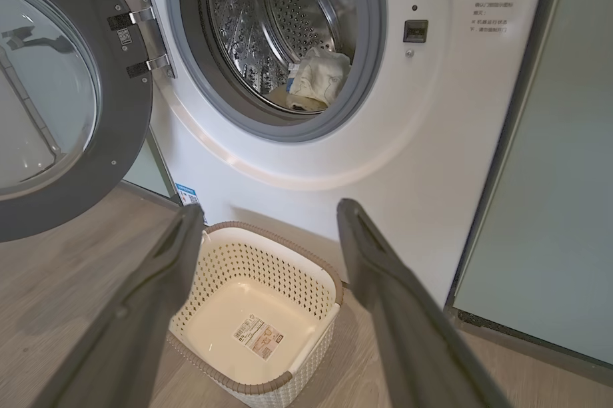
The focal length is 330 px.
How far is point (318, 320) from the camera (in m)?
0.58
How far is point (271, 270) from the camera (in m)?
0.63
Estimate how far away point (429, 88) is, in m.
0.34
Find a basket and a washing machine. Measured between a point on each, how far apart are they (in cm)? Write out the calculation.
Basket: pixel (253, 323), depth ≈ 60.6 cm
Washing machine: pixel (16, 72), depth ≈ 43.1 cm
Gap in the image plane ≈ 52.3 cm
Depth gap = 60.6 - 43.1 = 17.5 cm
Total distance = √(gap in the image plane² + depth gap²) = √(52.3² + 17.5²) = 55.2 cm
